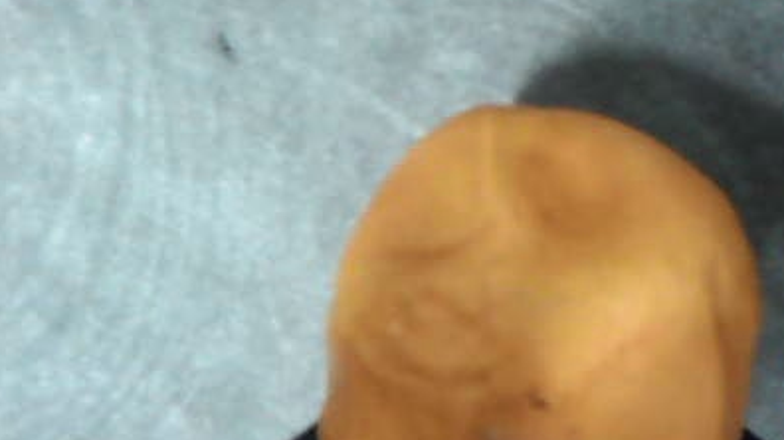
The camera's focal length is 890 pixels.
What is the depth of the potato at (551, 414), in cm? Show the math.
Real span ≈ 4.4 cm
Edge pixels: (327, 397), (742, 429)
Span in the image = sqrt((742 - 327)^2 + (429 - 397)^2) = 416 px
Depth = focal length * real span / span in the image = 890 * 4.4 / 416 = 9.4 cm
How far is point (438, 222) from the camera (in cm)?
9.7
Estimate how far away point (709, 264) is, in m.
0.093
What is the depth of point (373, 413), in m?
0.094
